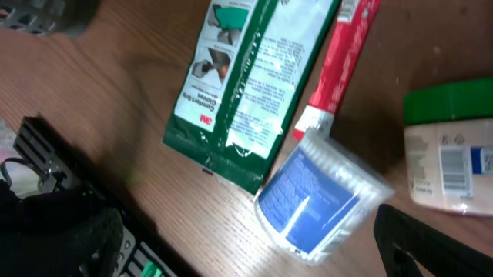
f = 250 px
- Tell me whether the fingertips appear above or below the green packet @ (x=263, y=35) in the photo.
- below
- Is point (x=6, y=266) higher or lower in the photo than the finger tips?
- lower
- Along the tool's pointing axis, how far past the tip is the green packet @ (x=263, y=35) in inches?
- 7.8 inches
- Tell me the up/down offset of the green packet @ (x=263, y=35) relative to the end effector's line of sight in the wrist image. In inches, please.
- up by 2.4 inches
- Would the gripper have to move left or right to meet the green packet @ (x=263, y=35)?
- right
